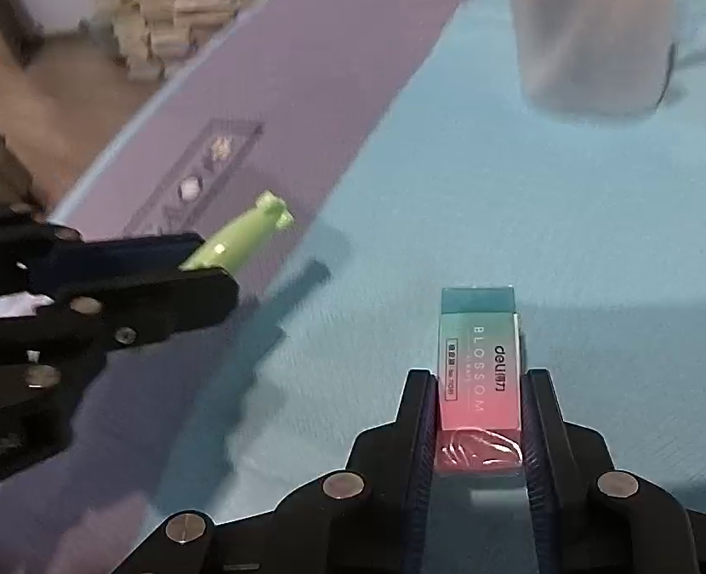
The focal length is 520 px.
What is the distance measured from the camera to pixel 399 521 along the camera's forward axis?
7.6 centimetres

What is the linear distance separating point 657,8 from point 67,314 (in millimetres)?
210

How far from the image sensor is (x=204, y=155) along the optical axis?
26.3 cm

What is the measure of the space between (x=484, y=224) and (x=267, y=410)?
0.100m

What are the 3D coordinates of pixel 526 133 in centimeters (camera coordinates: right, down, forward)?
(7.0, -6.4, 20.2)

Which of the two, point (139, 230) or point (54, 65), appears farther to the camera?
point (54, 65)

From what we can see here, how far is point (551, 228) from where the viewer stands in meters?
0.173

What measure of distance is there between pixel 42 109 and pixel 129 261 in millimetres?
2288

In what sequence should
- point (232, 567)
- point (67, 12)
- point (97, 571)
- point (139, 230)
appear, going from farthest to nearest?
point (67, 12)
point (139, 230)
point (97, 571)
point (232, 567)

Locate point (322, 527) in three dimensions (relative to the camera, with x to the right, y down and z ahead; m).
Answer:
(-0.006, 0.036, 0.074)

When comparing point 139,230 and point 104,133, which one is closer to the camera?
point 139,230

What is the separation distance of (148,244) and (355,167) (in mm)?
102

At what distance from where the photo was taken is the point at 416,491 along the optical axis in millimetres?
84

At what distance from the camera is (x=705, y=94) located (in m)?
0.183

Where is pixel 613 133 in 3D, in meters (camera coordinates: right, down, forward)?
(0.105, -0.063, 0.188)

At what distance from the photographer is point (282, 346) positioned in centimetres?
18.2

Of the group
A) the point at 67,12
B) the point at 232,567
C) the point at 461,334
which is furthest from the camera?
the point at 67,12

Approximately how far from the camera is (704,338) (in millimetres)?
133

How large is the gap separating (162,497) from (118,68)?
2.005 m

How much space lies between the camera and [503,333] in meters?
0.122

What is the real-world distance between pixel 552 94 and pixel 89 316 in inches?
7.40

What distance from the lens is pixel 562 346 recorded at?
14.9cm

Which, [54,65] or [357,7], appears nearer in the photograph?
[357,7]
